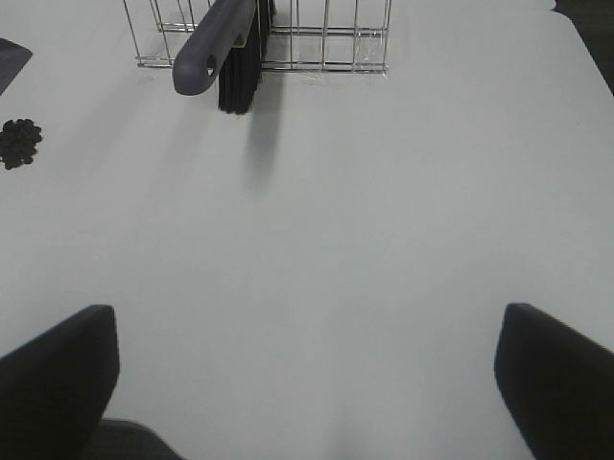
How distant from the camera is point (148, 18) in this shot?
651mm

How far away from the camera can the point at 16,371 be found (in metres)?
0.08

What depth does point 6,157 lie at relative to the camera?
482 mm

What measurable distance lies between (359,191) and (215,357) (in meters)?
0.20

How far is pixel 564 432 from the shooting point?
0.09 meters

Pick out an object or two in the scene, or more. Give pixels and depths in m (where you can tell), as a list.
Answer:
- brush (216, 43): 0.367 m
- wire rack (326, 33)
- dustpan (11, 53): 0.595 m

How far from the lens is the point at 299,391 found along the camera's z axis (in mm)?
342

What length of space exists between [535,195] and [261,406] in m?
0.32

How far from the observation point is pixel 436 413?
0.33 m

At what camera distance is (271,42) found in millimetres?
616

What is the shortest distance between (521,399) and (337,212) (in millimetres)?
337

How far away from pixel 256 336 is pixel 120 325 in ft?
0.35

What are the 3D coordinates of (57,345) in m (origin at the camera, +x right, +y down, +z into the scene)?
(-0.048, 0.026, 0.094)

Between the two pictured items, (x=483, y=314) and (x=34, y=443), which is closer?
(x=34, y=443)

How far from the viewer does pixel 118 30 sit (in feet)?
2.07

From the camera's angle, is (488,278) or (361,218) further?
(361,218)

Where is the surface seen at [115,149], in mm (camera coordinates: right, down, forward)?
(-196, -66, 494)

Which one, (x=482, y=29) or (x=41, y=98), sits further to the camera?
(x=482, y=29)
